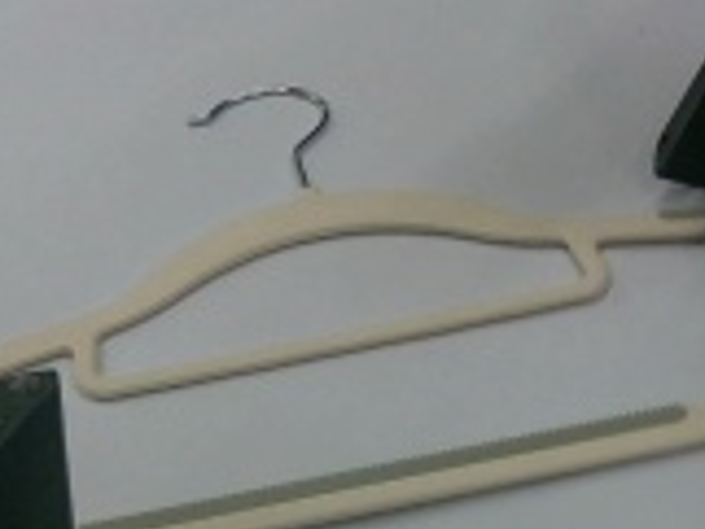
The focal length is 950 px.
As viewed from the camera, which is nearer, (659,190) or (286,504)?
(286,504)

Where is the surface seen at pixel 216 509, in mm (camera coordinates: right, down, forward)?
(-32, 59, 222)

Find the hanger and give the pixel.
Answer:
[378, 474]

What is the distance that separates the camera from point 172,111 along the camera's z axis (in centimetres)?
37.3

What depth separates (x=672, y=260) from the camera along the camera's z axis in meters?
0.278

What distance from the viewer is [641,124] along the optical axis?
33.5cm

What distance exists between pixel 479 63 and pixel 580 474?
0.667 ft

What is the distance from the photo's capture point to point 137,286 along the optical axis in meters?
0.288

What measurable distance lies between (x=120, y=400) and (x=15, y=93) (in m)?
0.193

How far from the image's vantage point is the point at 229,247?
0.299m

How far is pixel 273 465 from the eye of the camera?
23.1cm

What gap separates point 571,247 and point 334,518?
11.6 cm

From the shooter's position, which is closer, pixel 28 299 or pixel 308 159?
pixel 28 299

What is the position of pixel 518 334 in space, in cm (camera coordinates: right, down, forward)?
(4.5, 1.9, 25.9)

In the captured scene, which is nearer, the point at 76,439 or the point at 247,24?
the point at 76,439

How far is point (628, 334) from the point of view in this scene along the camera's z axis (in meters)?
0.255

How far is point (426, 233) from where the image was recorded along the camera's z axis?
0.298 m

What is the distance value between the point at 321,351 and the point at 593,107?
0.151 metres
